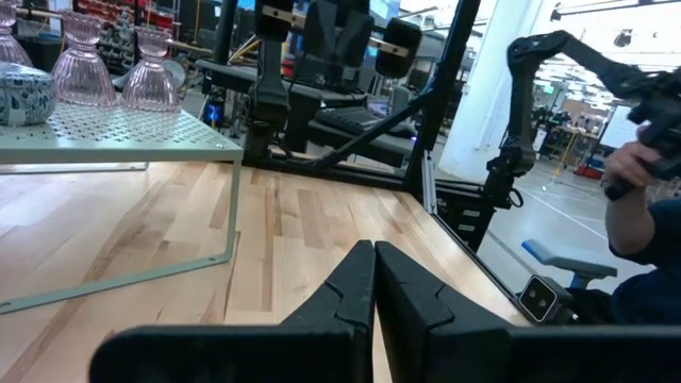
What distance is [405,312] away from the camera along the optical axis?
0.235 ft

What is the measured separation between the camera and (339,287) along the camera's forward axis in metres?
0.073

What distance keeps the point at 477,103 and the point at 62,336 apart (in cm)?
376.8

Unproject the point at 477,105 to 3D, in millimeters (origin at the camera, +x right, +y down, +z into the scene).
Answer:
(1369, -908, 3514)

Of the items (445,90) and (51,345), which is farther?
(445,90)

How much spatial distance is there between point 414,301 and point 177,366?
0.147 feet

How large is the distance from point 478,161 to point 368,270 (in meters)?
3.822

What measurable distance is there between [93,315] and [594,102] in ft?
15.125

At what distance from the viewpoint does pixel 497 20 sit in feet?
10.711

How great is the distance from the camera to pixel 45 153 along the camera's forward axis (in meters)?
0.244

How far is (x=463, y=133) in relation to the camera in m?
3.635

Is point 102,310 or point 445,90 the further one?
point 445,90

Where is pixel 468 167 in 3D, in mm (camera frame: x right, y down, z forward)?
(1339, -289, 3678)

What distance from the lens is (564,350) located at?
3.6cm

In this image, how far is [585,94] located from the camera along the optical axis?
370.2 cm

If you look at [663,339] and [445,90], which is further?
[445,90]

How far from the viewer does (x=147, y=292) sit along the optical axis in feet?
0.989
